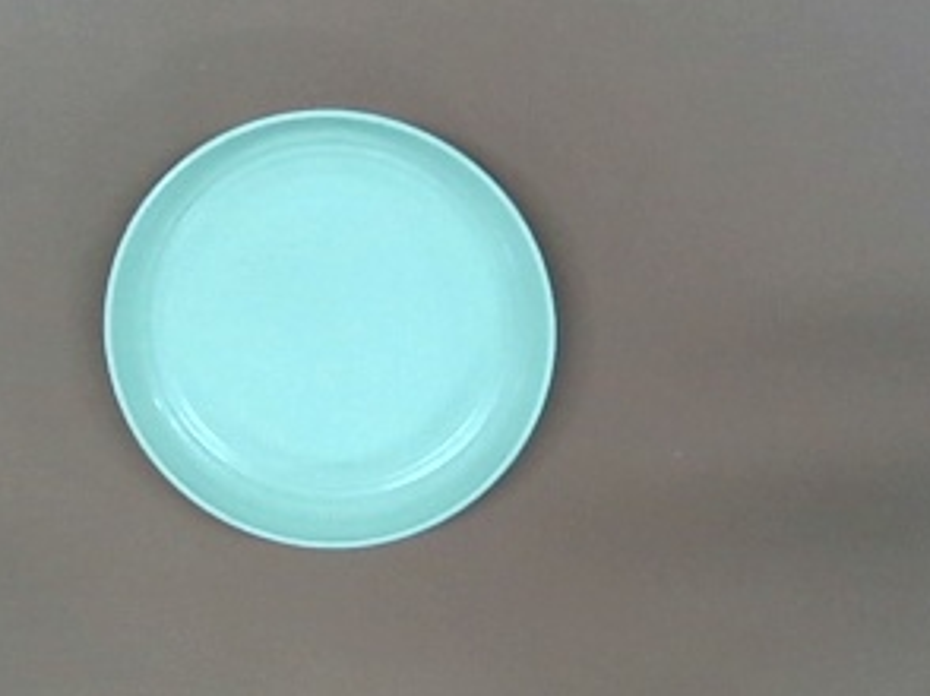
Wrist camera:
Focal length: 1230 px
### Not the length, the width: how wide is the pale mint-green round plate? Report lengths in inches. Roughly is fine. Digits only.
8

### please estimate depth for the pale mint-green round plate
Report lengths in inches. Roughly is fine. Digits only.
22

